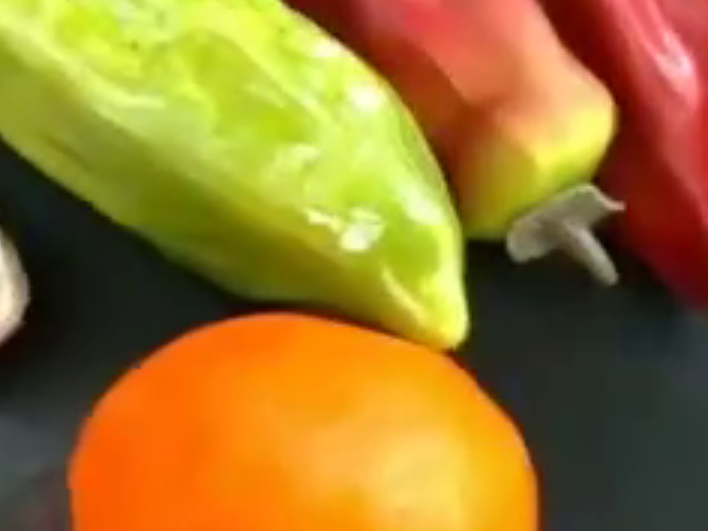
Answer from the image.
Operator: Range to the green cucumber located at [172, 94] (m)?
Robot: Approximately 0.166 meters.
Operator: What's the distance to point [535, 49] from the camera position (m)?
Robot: Approximately 0.186 meters.
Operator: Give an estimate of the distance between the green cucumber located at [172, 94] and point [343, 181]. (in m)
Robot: Approximately 0.032 meters.
